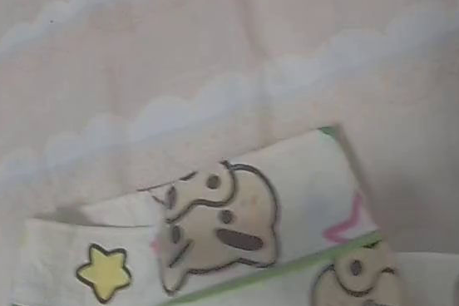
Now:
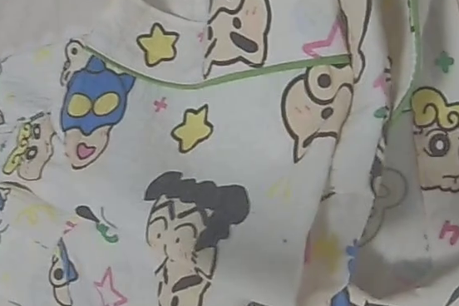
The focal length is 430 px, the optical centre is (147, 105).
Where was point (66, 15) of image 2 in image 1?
[0, 277]
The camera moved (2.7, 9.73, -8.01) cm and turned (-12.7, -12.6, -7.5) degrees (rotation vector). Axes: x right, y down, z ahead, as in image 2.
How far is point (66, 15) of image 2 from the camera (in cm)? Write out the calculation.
Match in image 1: (0, 277)
Lens distortion: too large to triangulate
Depth ≈ 30.7 cm
